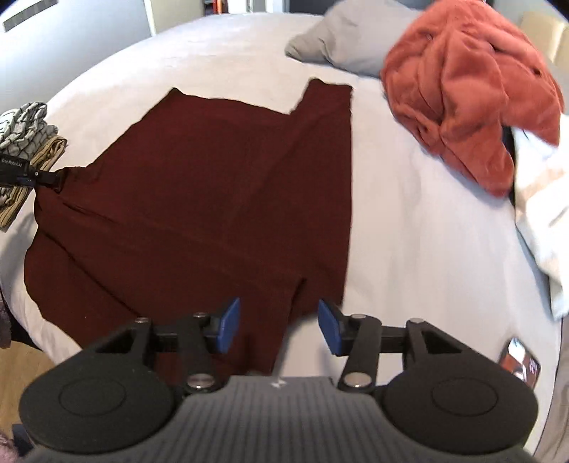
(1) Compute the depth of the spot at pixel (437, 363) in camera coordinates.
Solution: 5.8 cm
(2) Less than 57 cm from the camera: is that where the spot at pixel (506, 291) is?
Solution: Yes
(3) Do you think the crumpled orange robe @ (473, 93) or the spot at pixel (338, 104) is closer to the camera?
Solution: The crumpled orange robe @ (473, 93)
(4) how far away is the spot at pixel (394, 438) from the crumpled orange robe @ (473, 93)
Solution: 41.3 cm
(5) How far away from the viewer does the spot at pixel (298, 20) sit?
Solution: 96.3 cm
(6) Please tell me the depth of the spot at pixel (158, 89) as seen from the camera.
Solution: 50.3 cm
